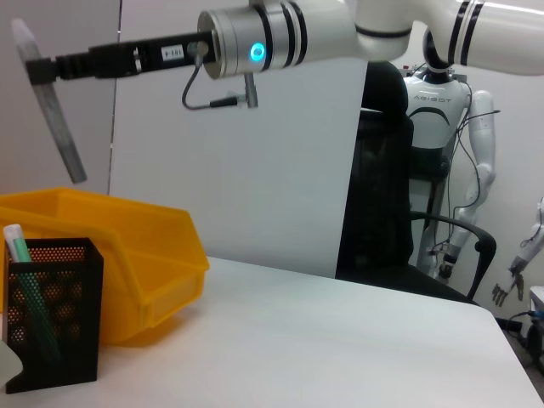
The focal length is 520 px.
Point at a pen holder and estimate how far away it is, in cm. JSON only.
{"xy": [51, 315], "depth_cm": 42.0}
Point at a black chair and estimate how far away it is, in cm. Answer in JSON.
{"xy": [382, 205], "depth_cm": 198.8}
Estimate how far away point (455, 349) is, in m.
0.606
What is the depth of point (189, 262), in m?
0.605
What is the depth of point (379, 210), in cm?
198.6
